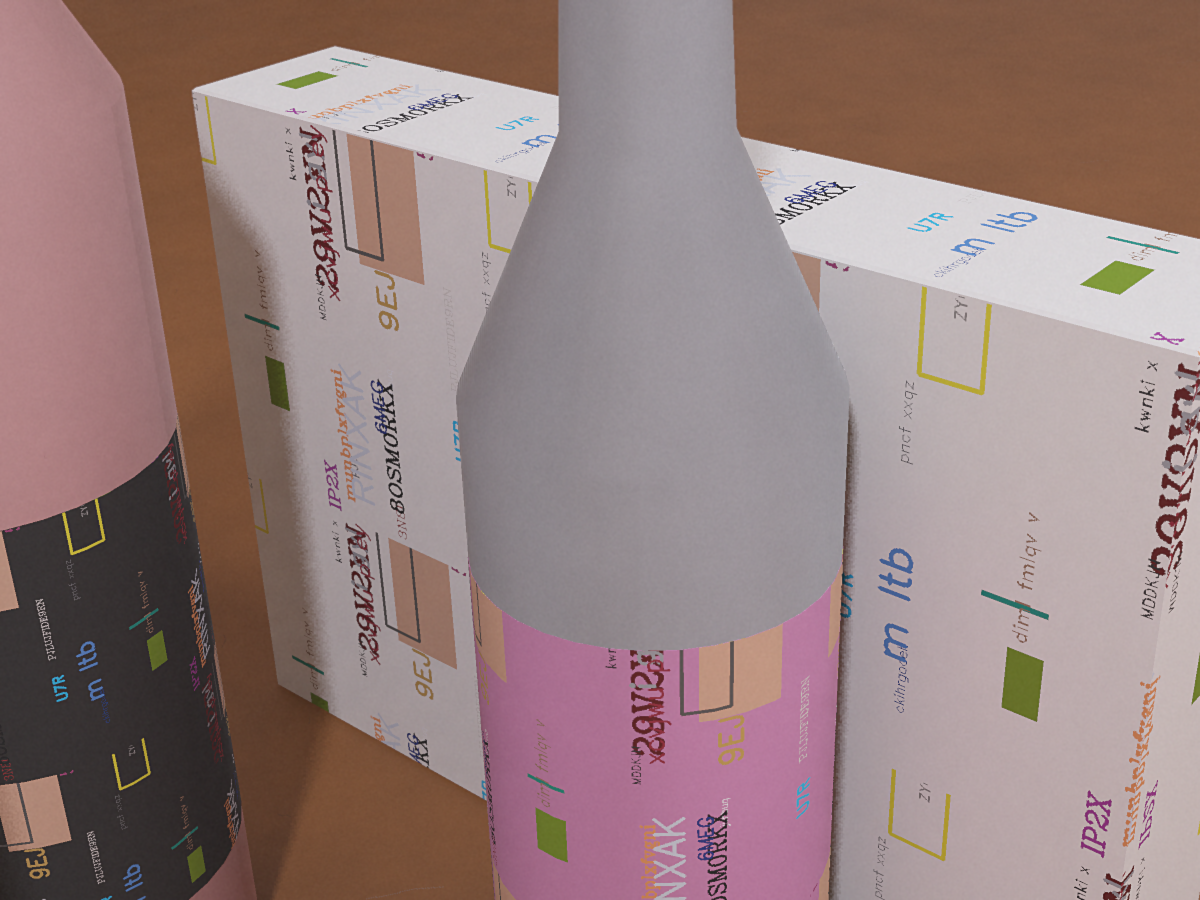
Nearer to camera: pixel [159, 471], or pixel [188, 393]?
A: pixel [159, 471] B: pixel [188, 393]
=> A: pixel [159, 471]
What's the camera depth reading for pixel [847, 880]?
A: 33.3 in B: 16.5 in
=> B: 16.5 in
How far away from the viewer does pixel [342, 316] sit?
A: 18.4 in B: 36.8 in
=> A: 18.4 in
